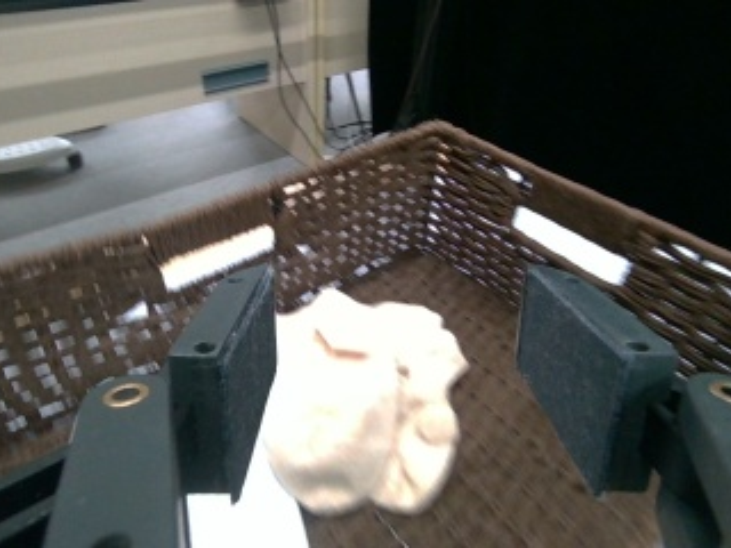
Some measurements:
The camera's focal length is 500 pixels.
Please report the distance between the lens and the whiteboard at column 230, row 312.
whiteboard not visible

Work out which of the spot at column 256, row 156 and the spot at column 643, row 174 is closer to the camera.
the spot at column 643, row 174

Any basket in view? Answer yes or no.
yes

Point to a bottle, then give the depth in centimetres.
not in frame

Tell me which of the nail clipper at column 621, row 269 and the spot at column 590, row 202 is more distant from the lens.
not in view

